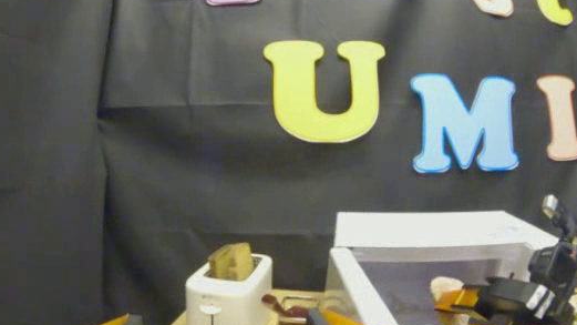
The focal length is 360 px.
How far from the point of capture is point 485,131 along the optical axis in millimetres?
997

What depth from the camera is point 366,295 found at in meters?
0.405

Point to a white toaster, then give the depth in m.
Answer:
(228, 303), 0.581 m

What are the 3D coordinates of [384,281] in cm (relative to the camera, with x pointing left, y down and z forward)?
(-18.0, 23.7, 59.0)

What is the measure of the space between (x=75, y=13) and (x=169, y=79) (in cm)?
39.1

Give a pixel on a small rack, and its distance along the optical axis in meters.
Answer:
(288, 313), 0.616 meters

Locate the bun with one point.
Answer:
(441,285)

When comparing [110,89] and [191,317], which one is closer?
[191,317]

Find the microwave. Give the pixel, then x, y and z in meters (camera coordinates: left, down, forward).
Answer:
(444,231), at (-0.324, 0.156, 0.666)

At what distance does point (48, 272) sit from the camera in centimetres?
69.6

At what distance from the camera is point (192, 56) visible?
3.342 feet

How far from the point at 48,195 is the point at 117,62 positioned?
21.07 inches

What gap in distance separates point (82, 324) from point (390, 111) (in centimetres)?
112.8

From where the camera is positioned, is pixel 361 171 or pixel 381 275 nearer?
pixel 381 275

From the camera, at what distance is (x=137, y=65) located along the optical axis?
0.997 m

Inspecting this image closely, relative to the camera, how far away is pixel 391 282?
0.589m

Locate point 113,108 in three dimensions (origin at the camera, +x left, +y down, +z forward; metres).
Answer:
(0.527, -0.191, 0.973)

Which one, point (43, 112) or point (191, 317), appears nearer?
point (191, 317)

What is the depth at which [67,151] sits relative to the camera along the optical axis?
808 mm

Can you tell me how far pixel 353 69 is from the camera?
3.344ft

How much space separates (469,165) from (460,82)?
0.291 meters
